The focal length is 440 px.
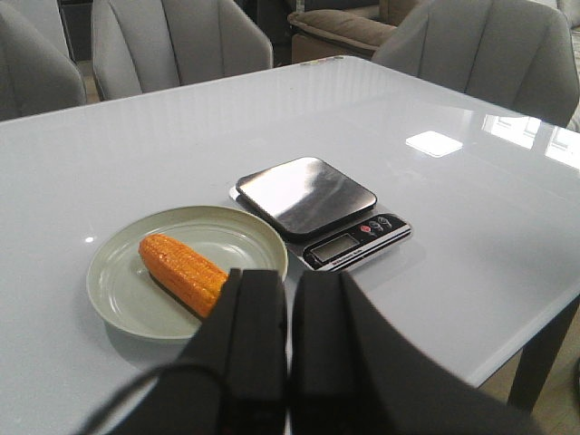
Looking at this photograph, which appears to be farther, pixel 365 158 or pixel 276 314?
pixel 365 158

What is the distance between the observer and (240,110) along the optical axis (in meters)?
0.860

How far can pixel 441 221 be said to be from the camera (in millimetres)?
573

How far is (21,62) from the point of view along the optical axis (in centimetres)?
96.4

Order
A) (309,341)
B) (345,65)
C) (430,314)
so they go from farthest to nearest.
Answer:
(345,65) → (430,314) → (309,341)

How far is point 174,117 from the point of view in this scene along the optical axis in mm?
825

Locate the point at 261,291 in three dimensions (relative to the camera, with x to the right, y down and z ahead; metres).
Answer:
(-0.007, 0.021, 0.100)

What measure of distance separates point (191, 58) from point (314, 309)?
1.236 meters

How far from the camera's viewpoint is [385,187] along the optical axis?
0.638 metres

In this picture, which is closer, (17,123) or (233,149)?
(233,149)

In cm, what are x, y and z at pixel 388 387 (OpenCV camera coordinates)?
(1.4, 2.8, 6.6)

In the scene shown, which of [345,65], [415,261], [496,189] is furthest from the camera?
[345,65]

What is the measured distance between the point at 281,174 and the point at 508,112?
0.550 meters

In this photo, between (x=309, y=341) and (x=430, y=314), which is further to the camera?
(x=430, y=314)

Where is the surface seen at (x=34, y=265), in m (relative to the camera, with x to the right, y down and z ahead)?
(-0.277, 0.073, 0.485)

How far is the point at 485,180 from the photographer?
0.663 meters

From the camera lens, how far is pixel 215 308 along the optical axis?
9.3 centimetres

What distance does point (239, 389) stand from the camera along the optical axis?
7.3 centimetres

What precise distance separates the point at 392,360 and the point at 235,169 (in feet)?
2.000

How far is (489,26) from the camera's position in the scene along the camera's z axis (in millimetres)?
1086

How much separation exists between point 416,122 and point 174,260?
1.863 ft

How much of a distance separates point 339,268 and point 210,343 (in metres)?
0.386

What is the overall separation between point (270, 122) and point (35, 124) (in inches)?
16.18
